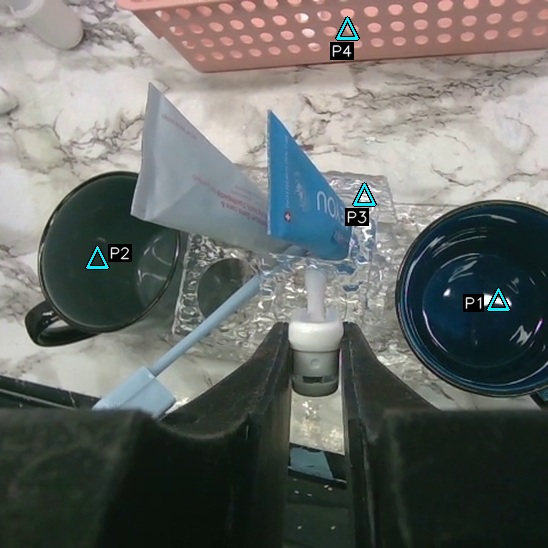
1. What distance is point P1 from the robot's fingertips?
about 6.5 inches
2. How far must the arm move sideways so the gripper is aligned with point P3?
right by 0.8 inches
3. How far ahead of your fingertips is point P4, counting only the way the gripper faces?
about 9.1 inches
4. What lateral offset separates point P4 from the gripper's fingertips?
right by 0.5 inches
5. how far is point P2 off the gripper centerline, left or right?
left by 5.8 inches
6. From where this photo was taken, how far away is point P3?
about 8.8 inches
